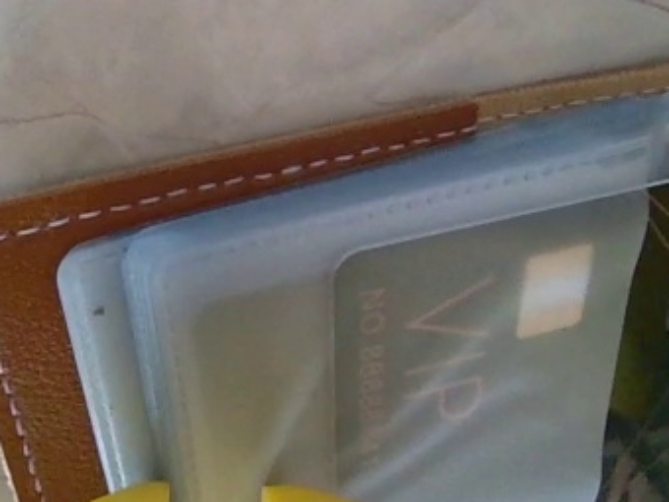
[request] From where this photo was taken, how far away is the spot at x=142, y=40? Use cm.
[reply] About 7.0 cm.
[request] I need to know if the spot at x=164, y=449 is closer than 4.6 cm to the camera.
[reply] No.
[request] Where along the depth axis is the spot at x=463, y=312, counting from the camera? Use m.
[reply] About 0.089 m.
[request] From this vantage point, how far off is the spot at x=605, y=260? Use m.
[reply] About 0.093 m.
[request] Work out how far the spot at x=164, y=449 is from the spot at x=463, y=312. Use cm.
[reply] About 3.6 cm.
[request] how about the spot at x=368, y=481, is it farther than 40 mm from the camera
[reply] Yes.
